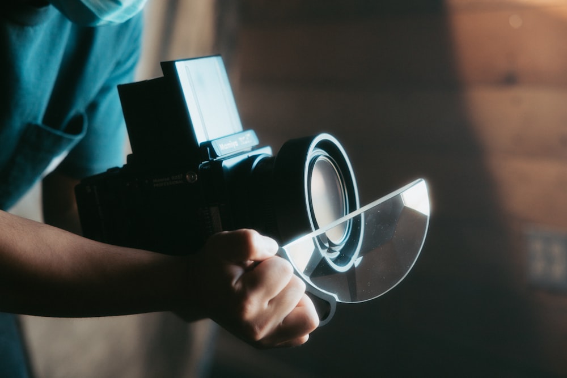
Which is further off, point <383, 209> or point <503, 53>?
point <503, 53>

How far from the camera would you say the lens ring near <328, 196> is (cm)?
63.3 cm

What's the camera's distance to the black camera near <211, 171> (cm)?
59.8 cm

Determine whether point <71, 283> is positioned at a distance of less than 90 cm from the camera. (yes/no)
yes

